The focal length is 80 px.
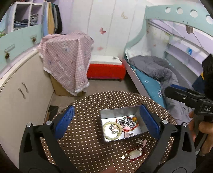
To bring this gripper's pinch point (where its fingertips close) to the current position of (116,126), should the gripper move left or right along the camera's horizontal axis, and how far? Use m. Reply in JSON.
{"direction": "right", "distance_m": 0.032}

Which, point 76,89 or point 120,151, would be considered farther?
point 76,89

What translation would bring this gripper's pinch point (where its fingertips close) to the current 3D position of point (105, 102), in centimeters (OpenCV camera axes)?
(-0.4, 4.6, 19.7)

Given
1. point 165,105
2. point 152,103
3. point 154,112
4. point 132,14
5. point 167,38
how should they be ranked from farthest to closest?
point 167,38 > point 132,14 > point 165,105 > point 152,103 > point 154,112

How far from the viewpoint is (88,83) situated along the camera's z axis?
998mm

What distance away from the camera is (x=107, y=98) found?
1.137 feet

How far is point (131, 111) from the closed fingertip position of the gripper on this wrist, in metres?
0.171

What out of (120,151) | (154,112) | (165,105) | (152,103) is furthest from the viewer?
(165,105)

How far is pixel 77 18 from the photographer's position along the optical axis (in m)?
1.038

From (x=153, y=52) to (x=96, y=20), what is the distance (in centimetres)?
145.4

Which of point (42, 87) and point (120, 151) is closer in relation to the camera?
point (120, 151)

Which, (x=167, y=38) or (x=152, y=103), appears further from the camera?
(x=167, y=38)

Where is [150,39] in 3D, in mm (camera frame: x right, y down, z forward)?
(965, -951, 1459)

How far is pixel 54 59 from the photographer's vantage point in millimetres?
765

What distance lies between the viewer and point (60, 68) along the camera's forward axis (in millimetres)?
835

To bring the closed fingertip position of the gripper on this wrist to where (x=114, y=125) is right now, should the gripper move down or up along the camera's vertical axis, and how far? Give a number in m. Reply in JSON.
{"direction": "down", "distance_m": 0.110}

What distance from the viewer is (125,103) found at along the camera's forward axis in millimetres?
336

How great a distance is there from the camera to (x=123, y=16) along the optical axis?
1.130m

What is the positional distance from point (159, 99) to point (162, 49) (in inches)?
61.41

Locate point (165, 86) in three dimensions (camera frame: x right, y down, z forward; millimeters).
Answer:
(724, 53, 827)

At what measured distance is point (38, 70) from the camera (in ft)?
2.101

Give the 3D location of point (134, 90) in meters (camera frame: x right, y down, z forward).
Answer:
(0.527, 0.148, 1.491)

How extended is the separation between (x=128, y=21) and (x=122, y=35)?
1.064 feet

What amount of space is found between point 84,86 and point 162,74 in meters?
1.052

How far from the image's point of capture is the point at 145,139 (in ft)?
0.683

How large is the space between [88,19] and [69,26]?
351mm

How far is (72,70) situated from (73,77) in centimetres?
9.3
